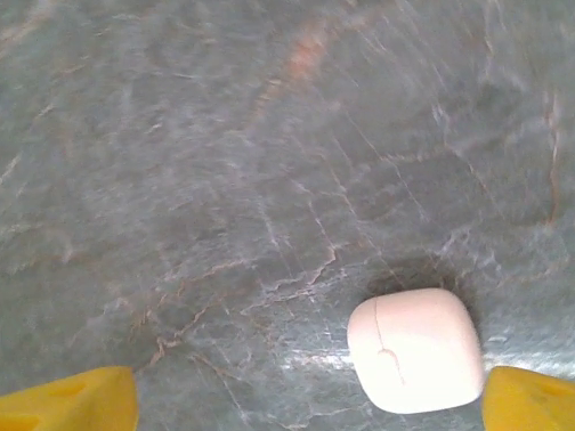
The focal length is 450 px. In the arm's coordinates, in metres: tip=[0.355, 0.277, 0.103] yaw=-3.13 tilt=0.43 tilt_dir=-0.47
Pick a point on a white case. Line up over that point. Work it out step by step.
White case: at (415, 349)
Spot straight below the gripper: (392, 259)
Offset right in the image: about 0.013 m
Offset up in the image: about -0.024 m
Image right, in the arm's axes = (cos(yaw), sin(yaw)) = (cos(-3.13), sin(-3.13)) = (-1.000, -0.012)
Image up, in the arm's axes = (-sin(yaw), cos(yaw)) = (0.012, -1.000)
Move = offset right * image right + offset up * image up = 0.013 * (-1.000, -0.012) + (-0.024) * (0.012, -1.000) = (-0.013, 0.024) m
New position = tip + move = (0.355, 0.277) + (-0.013, 0.024) = (0.342, 0.301) m
Length of the move = sqrt((-0.013)^2 + 0.024^2) = 0.027 m
Lined up before the move (within 0.02 m)? 0.027 >= 0.02, so no
